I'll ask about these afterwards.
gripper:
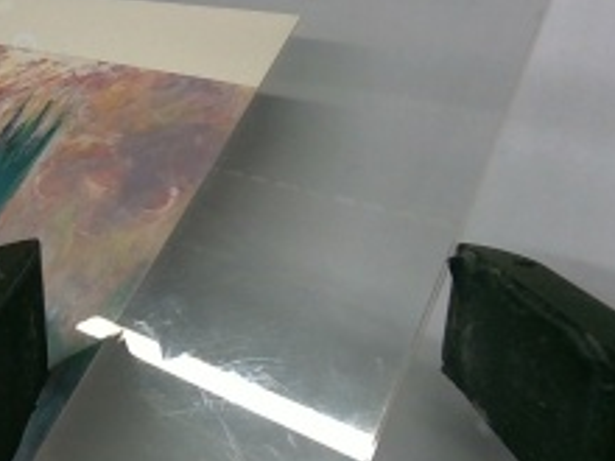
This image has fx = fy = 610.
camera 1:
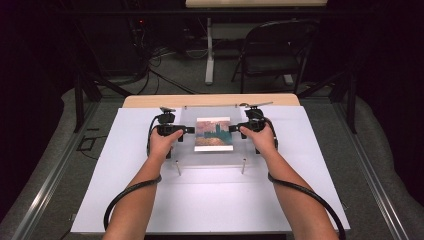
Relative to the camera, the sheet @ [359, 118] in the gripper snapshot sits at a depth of 15.2 centimeters.
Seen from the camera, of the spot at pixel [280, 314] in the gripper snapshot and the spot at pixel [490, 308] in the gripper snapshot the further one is the spot at pixel [280, 314] in the gripper snapshot.
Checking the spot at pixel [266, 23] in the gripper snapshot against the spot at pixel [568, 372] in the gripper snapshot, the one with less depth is the spot at pixel [568, 372] in the gripper snapshot.
